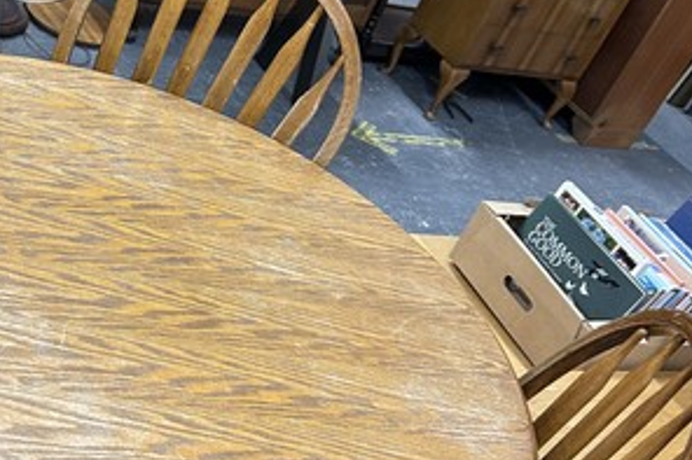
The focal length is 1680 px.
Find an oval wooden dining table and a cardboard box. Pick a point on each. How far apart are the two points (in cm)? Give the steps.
Oval wooden dining table: pixel (92, 332), depth ~ 171.6 cm
Cardboard box: pixel (515, 281), depth ~ 248.0 cm
Gap across the image ~ 61.9 cm
Depth gap = 248.0 - 171.6 = 76.4 cm
Distance = sqrt(gap across the image**2 + depth gap**2) = sqrt(61.9**2 + 76.4**2) = 98.3 cm
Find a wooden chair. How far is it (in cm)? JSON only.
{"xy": [209, 29], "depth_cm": 225.4}
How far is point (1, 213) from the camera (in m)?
1.818
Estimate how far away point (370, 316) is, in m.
1.884
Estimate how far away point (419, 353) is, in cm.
185.8
